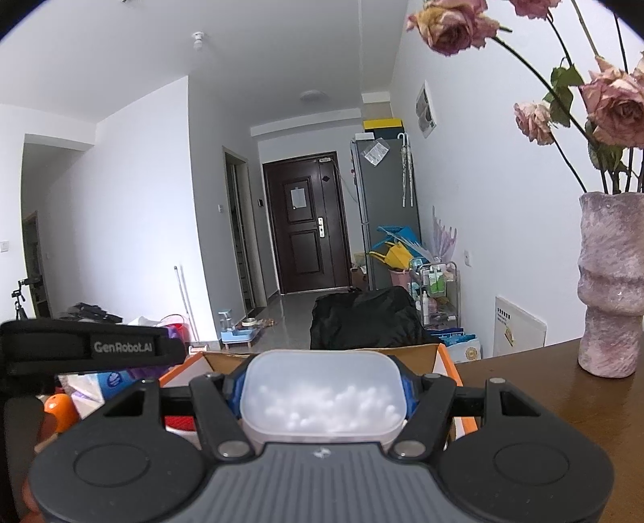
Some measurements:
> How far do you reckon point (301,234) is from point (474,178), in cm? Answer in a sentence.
The vector from point (301,234) to point (474,178) has a length of 342 centimetres.
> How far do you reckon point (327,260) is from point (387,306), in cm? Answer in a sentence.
The vector from point (327,260) to point (387,306) has a length of 324 centimetres.
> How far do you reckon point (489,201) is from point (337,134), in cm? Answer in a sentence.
The vector from point (489,201) to point (337,134) has a length of 356 centimetres.
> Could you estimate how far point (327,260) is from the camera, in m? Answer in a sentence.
The distance from the camera to point (327,260) is 4.54 metres.
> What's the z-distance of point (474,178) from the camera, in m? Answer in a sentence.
The camera sees point (474,178) at a depth of 1.26 metres.
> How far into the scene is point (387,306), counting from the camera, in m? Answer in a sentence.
From the lens, point (387,306) is about 1.35 metres away.
